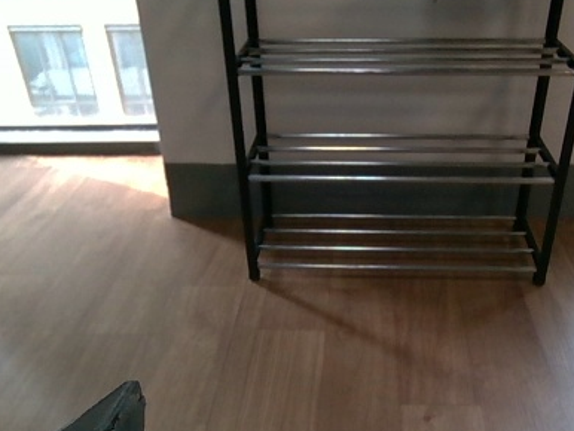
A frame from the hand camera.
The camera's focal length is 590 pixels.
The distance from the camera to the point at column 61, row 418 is 30.0 in.
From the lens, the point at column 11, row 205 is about 52.8 in away.
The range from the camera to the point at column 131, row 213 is 50.7 in.
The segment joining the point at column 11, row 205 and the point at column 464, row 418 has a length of 41.9 in.
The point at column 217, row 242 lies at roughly 45.3 in from the camera.
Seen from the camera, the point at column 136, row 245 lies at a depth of 45.6 in.
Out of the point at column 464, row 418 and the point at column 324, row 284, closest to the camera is the point at column 464, row 418.
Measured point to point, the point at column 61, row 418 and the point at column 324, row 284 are 17.8 in apart.
